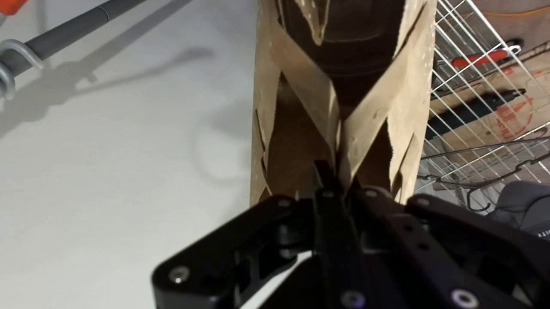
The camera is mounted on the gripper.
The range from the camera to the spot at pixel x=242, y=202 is 69.2 centimetres.
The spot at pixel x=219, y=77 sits 89.8 centimetres from the camera.
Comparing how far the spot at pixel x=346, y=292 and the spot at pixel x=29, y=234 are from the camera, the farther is the spot at pixel x=29, y=234.
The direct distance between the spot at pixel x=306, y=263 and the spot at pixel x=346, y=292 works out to 2.4 centimetres.
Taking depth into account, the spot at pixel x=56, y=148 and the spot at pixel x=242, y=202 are 35.4 centimetres apart.
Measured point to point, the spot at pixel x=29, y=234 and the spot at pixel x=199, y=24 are 76.5 centimetres apart.
